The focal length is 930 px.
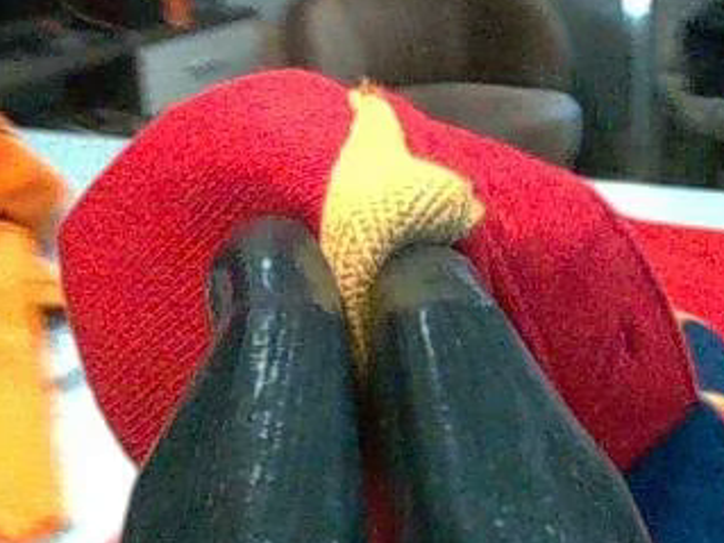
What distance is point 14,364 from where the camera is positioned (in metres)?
0.561

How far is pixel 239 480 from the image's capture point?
6.4cm

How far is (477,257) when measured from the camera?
0.350 feet

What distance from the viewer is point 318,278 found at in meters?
0.086

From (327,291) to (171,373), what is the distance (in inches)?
1.78

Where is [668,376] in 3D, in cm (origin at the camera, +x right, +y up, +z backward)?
(4.8, -1.6, -15.3)

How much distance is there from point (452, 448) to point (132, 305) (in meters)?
0.068

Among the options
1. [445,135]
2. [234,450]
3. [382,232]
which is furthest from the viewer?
[445,135]

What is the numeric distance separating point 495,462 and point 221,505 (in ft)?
0.062

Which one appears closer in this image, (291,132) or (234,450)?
(234,450)

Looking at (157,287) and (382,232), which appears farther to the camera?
(157,287)

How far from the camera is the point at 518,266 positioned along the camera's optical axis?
11.4 cm

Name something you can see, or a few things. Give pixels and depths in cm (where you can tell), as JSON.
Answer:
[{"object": "brown armchair", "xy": [439, 53]}, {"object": "yellow-trimmed fabric", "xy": [386, 207], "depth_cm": 9.4}]

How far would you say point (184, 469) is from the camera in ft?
0.221

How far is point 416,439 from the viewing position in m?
0.070

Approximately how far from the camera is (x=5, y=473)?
0.473 metres

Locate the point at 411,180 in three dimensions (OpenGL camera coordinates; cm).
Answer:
(0.5, 1.0, -9.7)
